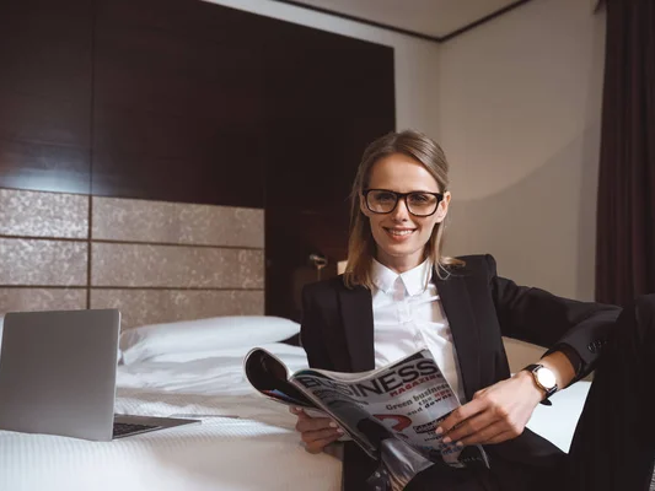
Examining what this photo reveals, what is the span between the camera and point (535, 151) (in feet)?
13.1

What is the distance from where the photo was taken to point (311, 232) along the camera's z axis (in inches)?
156

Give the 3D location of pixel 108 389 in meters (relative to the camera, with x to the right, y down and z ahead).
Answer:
(-0.37, 0.25, 1.19)

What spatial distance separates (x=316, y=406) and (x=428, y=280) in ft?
1.33

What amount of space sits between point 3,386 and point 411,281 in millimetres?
815

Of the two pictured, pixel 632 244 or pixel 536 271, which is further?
pixel 536 271

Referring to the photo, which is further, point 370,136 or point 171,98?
point 370,136

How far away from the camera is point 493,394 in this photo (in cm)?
107

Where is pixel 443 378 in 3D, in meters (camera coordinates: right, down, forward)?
(0.17, 0.19, 1.01)

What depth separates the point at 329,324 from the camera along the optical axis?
135 centimetres

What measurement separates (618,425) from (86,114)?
9.54 feet

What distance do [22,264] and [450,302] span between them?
2.38m

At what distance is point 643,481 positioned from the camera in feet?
3.62

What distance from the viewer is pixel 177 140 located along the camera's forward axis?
3.58 metres

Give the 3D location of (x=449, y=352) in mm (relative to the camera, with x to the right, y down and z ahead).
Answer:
(236, 209, 1362)

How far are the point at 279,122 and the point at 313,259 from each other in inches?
31.5

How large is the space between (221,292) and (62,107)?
3.89 ft

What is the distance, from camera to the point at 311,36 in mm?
4140

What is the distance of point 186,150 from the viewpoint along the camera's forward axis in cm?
360

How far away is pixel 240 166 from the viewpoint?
3759 mm
